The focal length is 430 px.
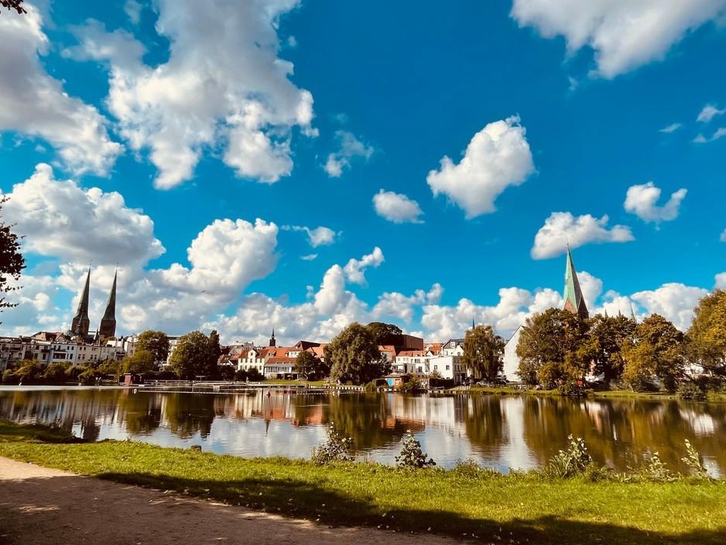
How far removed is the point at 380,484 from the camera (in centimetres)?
1287

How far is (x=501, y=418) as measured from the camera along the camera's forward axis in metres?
40.7

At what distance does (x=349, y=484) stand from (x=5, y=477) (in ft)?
32.1

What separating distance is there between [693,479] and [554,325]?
67.3 metres

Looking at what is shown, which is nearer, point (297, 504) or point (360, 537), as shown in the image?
point (360, 537)

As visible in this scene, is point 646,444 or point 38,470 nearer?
point 38,470

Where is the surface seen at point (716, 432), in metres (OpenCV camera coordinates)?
(25.28, 11.47, 30.39)

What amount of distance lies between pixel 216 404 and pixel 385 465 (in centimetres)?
4213

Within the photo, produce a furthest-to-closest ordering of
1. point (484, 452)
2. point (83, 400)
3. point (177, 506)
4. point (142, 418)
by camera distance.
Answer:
point (83, 400)
point (142, 418)
point (484, 452)
point (177, 506)

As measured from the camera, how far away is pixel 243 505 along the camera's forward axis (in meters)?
10.2

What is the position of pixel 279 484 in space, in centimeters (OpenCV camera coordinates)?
(-248, 627, 1252)

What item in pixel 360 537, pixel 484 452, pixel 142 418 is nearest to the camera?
pixel 360 537

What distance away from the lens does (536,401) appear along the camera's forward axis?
59.2m

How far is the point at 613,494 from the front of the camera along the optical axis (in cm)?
1202

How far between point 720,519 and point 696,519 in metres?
0.55

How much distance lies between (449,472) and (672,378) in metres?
63.9

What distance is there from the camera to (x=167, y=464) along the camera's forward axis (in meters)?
15.2

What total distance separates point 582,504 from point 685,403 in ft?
182

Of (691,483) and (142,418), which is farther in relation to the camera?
(142,418)

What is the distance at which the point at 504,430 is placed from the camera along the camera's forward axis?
32296 mm

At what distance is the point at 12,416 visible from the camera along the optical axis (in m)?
35.2

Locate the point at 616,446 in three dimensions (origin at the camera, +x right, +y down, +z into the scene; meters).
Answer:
(15.41, 10.56, 25.84)

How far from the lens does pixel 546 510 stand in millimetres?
10227
